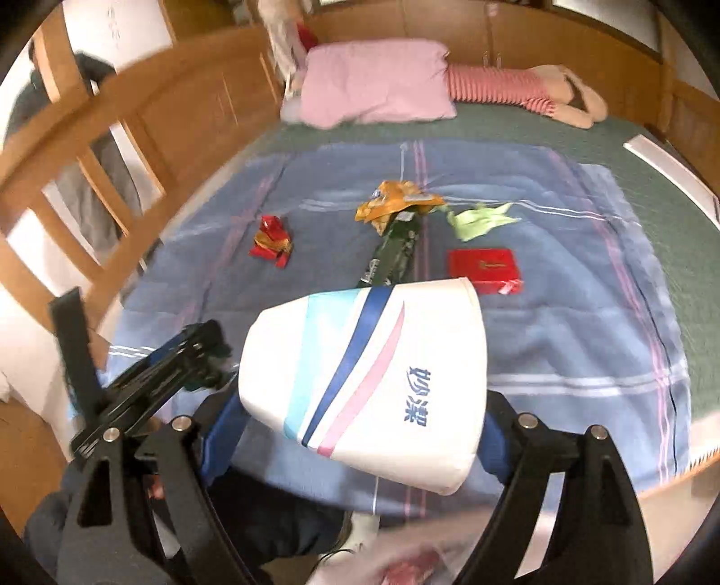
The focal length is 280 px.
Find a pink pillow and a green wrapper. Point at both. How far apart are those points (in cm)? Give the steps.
Pink pillow: pixel (393, 80), depth ≈ 68.1 cm
Green wrapper: pixel (393, 254), depth ≈ 33.7 cm
Gap in the image plane ≈ 62.9 cm
Depth gap = 68.1 - 33.7 = 34.4 cm
Straight-line distance = √(gap in the image plane² + depth gap²) = √(62.9² + 34.4²) = 71.7 cm
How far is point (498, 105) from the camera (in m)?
0.740
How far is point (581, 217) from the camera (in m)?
0.350
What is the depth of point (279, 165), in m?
0.652
